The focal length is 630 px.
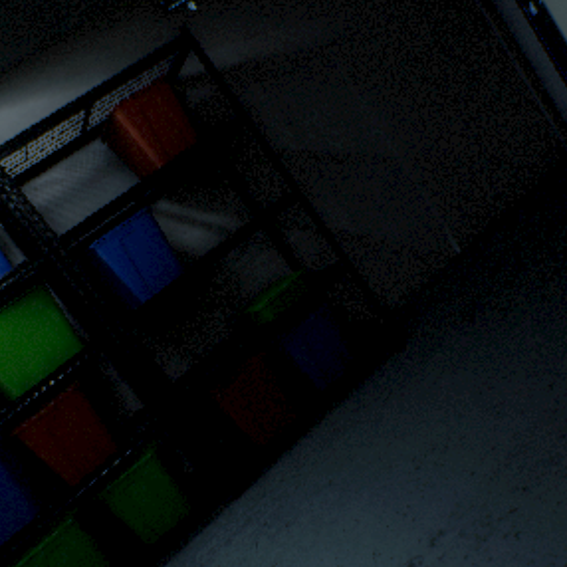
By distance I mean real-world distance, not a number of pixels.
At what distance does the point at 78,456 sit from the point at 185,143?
163cm

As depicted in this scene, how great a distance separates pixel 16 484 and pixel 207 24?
2847 mm

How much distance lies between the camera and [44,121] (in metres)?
2.94

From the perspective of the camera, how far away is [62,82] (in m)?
3.60

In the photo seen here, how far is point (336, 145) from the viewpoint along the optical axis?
4.20 m

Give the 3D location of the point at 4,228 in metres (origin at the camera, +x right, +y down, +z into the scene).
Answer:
(-1.49, -0.28, 3.36)

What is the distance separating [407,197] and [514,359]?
6.63 feet

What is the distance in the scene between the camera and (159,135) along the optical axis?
3.21 metres

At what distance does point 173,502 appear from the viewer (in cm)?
296

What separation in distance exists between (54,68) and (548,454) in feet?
10.4

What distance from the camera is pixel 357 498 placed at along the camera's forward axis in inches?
91.0

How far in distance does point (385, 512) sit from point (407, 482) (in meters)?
0.14

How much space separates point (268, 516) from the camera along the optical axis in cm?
264

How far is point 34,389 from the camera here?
109 inches

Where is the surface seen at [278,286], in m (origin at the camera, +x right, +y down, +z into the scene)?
(-0.04, 0.03, 3.47)

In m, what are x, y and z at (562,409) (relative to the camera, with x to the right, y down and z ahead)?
(0.88, 0.41, 2.02)

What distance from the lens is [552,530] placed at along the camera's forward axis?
158 cm

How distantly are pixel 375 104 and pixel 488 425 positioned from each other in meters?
2.72
